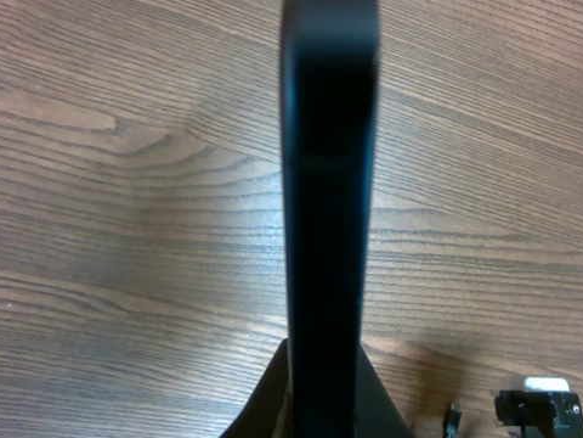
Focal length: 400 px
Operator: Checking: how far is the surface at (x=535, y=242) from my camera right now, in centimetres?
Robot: 36.3
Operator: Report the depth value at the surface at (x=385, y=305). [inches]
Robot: 13.2
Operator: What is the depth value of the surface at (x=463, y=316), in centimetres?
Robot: 35.0
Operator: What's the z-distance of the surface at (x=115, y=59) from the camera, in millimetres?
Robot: 298
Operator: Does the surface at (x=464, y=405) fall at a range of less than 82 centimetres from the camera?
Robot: Yes
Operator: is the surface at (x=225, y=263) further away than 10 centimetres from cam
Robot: Yes
